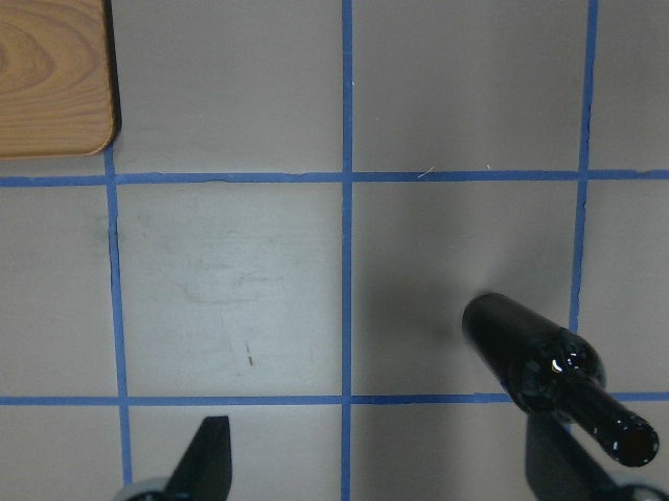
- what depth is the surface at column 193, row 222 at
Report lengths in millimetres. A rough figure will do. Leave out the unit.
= 499
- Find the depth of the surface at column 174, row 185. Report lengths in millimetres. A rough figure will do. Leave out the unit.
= 494
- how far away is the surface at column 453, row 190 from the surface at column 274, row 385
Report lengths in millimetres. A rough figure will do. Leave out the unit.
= 281
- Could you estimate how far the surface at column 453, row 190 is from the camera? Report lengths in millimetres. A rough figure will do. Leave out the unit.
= 496
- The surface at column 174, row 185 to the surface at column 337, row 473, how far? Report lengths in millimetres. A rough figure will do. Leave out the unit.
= 358
